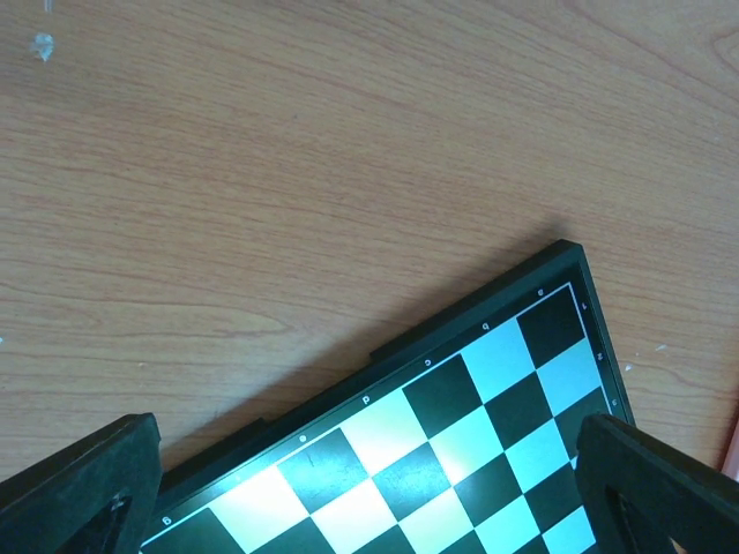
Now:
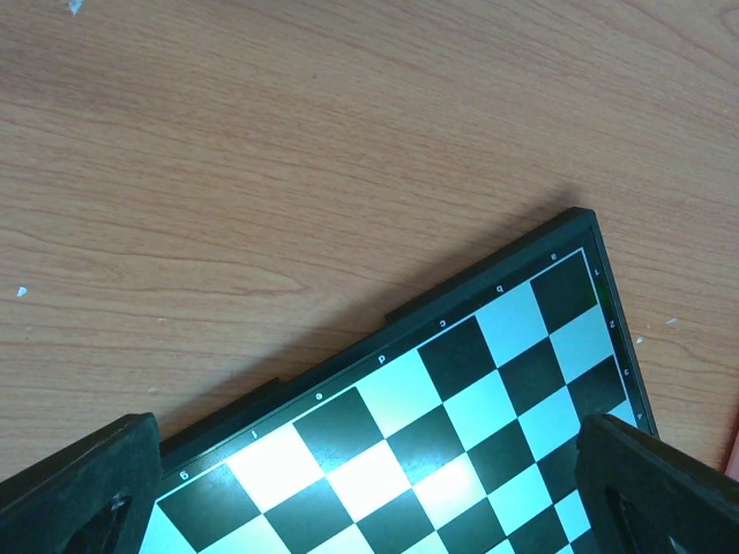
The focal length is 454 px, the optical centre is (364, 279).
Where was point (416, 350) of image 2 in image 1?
[401, 389]
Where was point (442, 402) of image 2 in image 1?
[428, 439]
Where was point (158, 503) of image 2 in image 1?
[141, 549]
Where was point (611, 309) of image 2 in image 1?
[599, 342]
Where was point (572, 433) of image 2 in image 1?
[559, 464]
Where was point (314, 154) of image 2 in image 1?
[296, 194]
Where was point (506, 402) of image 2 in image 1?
[492, 436]
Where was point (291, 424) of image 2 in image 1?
[275, 466]
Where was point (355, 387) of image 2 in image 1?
[339, 428]
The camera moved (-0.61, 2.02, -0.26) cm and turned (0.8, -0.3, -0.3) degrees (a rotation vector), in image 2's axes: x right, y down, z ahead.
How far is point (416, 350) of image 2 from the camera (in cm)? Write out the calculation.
Same point in image 1: (401, 389)
Lens distortion: small
Corrected for the turn = (401, 389) rotated by (-0.8, 0.3, 0.3) degrees = (403, 396)
Disparity in y = 396 - 350 = 46 px
Pixels from centre = 396 - 279 = 117 px
Depth = (focal length * move down - pixels from centre * move ahead) / disparity = (454 * 2.02 - 117 * (-0.26)) / 46 = (917.08 - (-30.42)) / 46 = 947.5 / 46 = 20.6 cm
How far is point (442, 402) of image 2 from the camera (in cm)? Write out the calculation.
Same point in image 1: (428, 439)
Lens distortion: small
Corrected for the turn = (428, 439) rotated by (-0.8, 0.3, 0.3) degrees = (430, 447)
Disparity in y = 447 - 402 = 45 px
Pixels from centre = 447 - 279 = 168 px
Depth = (focal length * move down - pixels from centre * move ahead) / disparity = (454 * 2.02 - 168 * (-0.26)) / 45 = (917.08 - (-43.68)) / 45 = 960.76 / 45 = 21.4 cm
